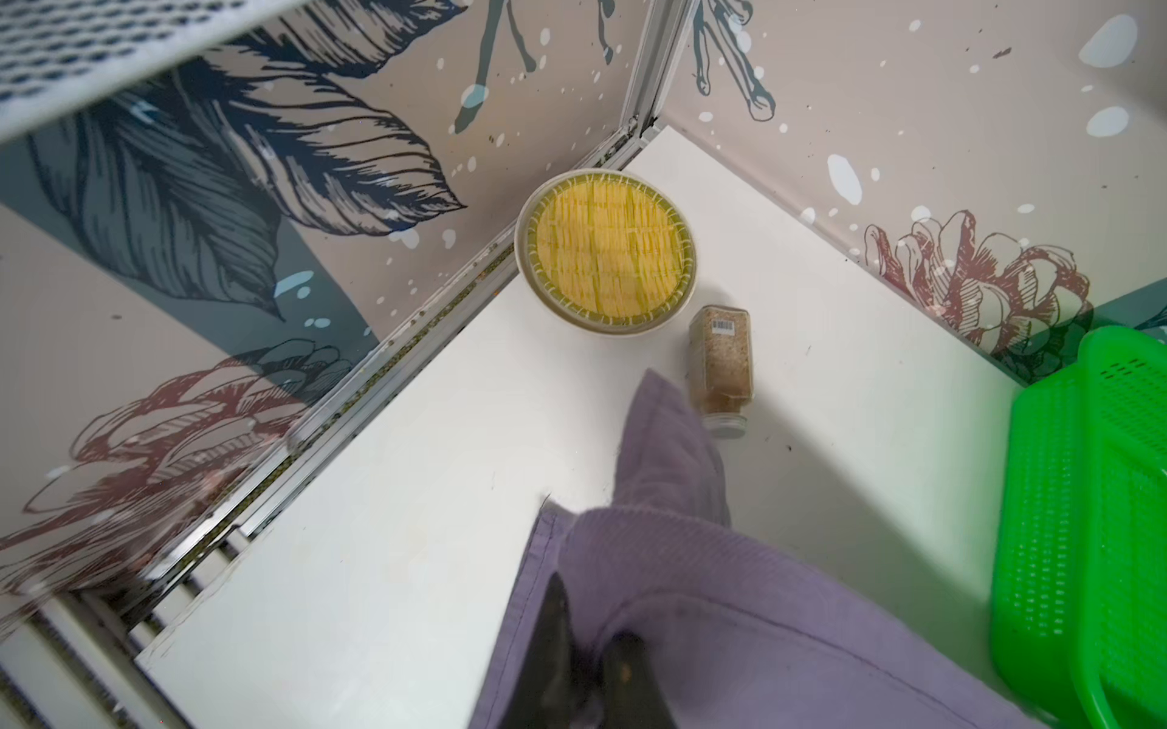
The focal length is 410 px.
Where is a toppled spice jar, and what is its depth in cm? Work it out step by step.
Position in the image: (721, 366)
Edges: (720, 305), (720, 437)
Apparent size = 437 - 305 = 132 px
Physical size ≈ 11.8 cm
Distance from the camera = focal length · physical size / apparent size = 410 · 11.8 / 132 = 36.7 cm
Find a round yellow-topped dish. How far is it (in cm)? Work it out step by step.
Position in the image: (606, 248)
Edges: (529, 200), (685, 304)
Apparent size = √((685 - 529)² + (304 - 200)²) = 187 px
Physical size ≈ 19.5 cm
Distance from the camera = focal length · physical size / apparent size = 410 · 19.5 / 187 = 42.8 cm
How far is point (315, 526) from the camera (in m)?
0.327
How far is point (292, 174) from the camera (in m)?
0.248
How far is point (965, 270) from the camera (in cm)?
48.3
